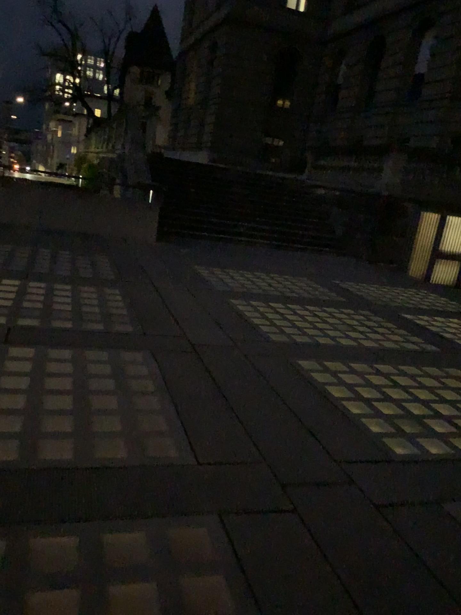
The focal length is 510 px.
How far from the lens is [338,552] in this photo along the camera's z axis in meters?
2.18

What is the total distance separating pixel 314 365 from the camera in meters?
4.41

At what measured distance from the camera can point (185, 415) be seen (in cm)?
315

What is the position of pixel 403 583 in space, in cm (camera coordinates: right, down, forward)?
(71, 115, 207)

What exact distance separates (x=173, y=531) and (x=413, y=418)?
2.22 meters

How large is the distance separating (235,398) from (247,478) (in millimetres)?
938

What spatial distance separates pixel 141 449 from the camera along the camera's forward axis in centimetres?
271

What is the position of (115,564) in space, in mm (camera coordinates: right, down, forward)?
(-427, 985, 1899)

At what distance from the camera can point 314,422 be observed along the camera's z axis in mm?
3354

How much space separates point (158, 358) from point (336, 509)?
1.94m

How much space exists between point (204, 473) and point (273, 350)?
2.13 meters

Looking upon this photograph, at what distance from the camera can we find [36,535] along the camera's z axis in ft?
6.49

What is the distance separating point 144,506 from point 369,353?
3.26 metres

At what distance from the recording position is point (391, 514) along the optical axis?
2.51 m

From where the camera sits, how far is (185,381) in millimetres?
3639

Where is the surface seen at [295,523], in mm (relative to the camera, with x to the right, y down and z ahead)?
(299, 1013, 2311)

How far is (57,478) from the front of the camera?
2342mm
